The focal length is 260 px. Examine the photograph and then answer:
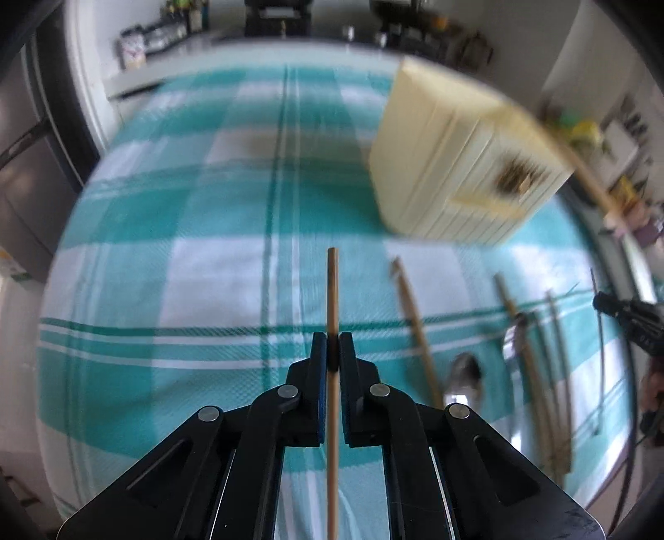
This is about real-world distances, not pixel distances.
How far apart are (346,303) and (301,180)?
0.416 ft

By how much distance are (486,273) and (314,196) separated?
0.589 feet

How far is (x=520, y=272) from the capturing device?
0.749ft

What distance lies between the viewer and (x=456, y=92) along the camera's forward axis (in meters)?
0.173

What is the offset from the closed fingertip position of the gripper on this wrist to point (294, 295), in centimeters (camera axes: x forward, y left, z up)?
(4.4, 2.4, 2.1)

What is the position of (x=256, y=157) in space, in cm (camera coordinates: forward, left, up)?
(23.8, 7.6, 12.2)

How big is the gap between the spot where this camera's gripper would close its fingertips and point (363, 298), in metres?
0.060

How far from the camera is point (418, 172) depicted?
0.171 m

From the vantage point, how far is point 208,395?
5.20 inches

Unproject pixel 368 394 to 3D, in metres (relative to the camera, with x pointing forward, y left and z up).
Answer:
(0.074, -0.012, -0.037)

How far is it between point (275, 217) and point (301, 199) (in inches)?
1.22

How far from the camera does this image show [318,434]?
6.3 centimetres

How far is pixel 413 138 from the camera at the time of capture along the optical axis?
0.570 ft

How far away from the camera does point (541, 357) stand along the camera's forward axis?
182 mm

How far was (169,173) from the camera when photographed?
0.213 meters

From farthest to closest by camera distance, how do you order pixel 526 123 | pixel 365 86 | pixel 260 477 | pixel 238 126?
pixel 365 86
pixel 238 126
pixel 526 123
pixel 260 477

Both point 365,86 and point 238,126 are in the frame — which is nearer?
point 238,126

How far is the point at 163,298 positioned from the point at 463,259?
0.255 m

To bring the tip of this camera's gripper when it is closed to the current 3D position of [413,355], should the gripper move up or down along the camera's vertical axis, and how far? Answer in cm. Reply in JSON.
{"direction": "down", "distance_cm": 2.2}

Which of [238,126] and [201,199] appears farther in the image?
[238,126]

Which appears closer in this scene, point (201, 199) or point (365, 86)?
point (201, 199)

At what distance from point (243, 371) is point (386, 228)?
16.2cm

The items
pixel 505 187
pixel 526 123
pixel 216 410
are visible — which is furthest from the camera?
pixel 526 123

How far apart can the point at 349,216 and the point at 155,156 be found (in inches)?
9.25

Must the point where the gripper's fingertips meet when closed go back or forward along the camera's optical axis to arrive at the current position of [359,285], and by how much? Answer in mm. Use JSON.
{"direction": "forward", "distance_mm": 56}

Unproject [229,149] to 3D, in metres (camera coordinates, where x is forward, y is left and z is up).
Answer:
(0.240, 0.109, 0.136)

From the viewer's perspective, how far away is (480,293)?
0.668ft
